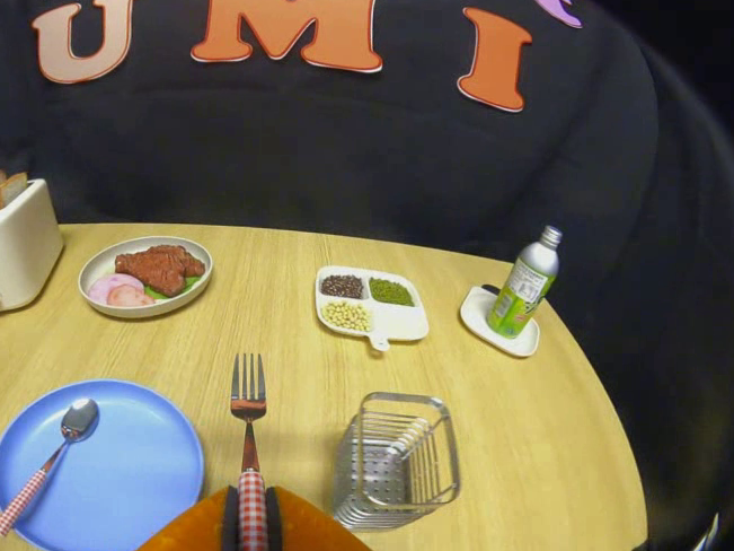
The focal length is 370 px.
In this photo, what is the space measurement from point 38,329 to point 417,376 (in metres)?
0.502

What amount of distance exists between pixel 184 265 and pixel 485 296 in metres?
0.484

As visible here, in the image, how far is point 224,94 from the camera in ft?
1.995

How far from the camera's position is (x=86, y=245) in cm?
54.4

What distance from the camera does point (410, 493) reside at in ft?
0.876

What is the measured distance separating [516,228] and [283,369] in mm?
698

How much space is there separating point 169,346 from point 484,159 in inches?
28.32

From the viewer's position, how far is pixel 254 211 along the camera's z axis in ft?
2.514

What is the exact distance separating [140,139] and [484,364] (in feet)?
2.598

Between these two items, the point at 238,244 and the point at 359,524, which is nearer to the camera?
the point at 359,524

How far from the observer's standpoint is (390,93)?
64.2cm

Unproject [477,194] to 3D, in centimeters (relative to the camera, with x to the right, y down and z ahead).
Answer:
(25.5, -21.0, 78.9)

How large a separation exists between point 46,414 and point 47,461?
0.063m

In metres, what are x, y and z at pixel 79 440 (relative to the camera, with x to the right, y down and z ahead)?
(-0.256, 0.169, 0.228)

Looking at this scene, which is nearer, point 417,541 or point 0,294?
point 417,541

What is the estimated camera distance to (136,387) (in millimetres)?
282

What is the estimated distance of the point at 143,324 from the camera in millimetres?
401

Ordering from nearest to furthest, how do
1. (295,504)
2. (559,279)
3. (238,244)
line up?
(295,504), (238,244), (559,279)

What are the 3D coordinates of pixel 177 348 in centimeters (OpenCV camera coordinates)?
(-21.8, 9.4, 38.0)

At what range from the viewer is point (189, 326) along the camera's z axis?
417 mm

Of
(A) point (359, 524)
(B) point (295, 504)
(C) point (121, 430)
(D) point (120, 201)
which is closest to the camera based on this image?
(B) point (295, 504)

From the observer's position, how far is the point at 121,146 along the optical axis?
2.084 ft

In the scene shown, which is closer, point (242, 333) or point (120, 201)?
point (242, 333)
